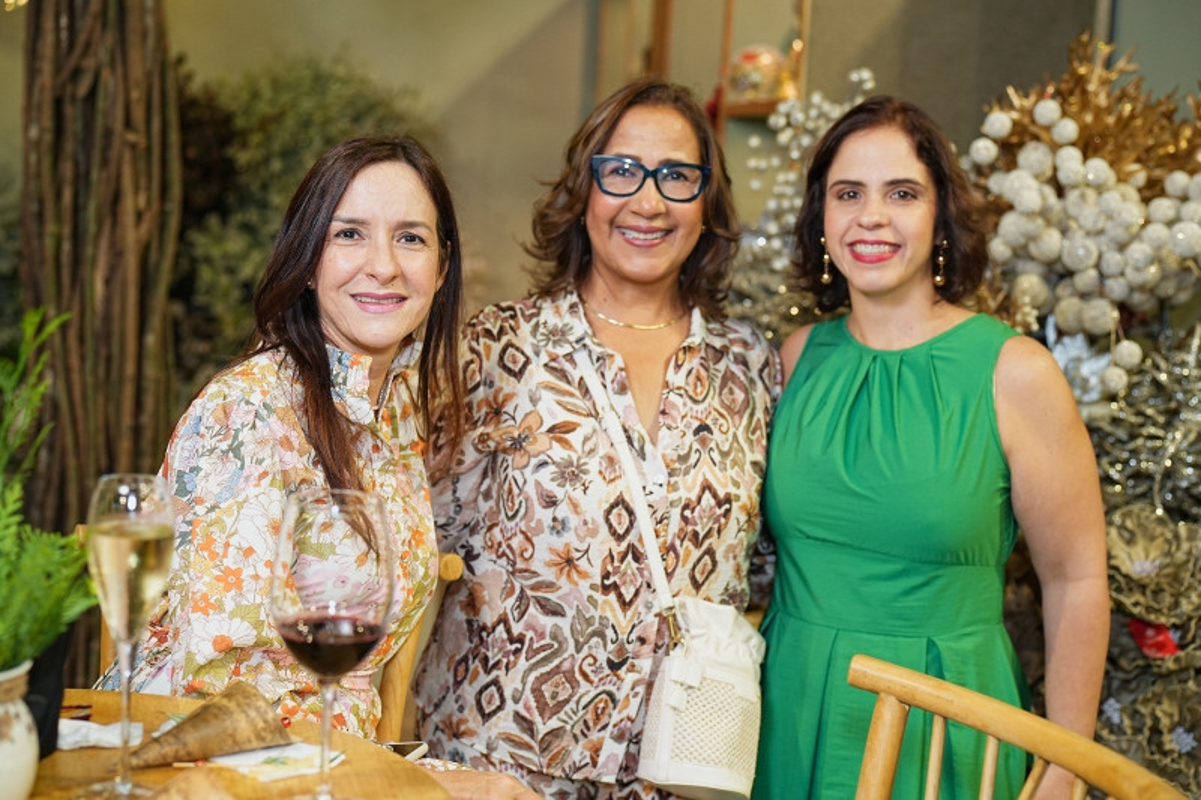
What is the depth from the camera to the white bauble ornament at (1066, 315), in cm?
245.7
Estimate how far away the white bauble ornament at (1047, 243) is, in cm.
244.1
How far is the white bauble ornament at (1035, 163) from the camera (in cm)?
246.3
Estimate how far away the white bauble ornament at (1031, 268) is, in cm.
252.7
